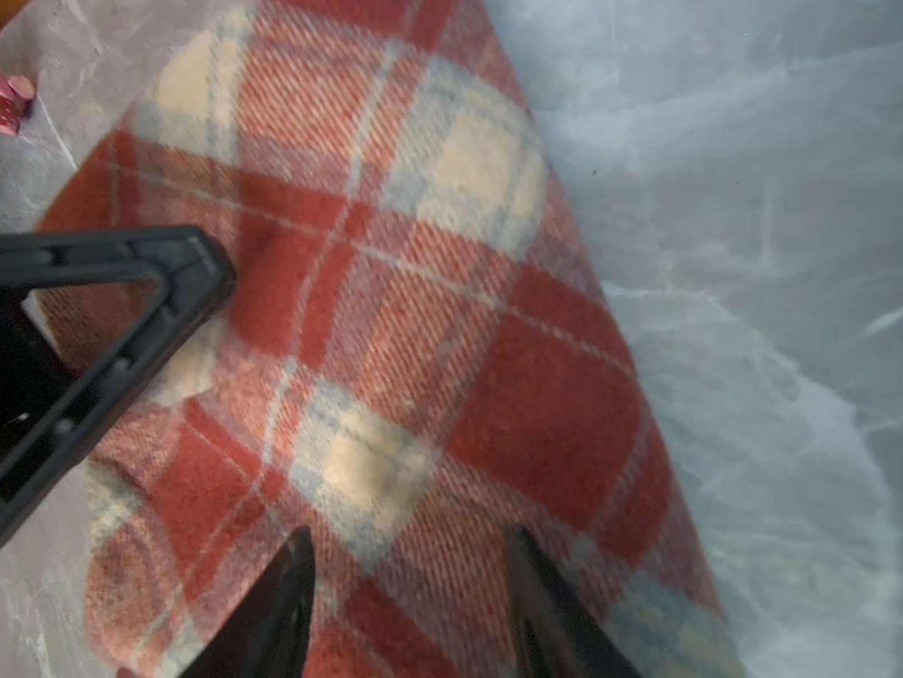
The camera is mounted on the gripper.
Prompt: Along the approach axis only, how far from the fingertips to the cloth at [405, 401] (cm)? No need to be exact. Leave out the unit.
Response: 2

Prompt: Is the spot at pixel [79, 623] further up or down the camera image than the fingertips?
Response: down

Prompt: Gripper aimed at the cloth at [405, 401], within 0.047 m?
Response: yes

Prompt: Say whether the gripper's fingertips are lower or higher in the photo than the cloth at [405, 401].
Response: lower

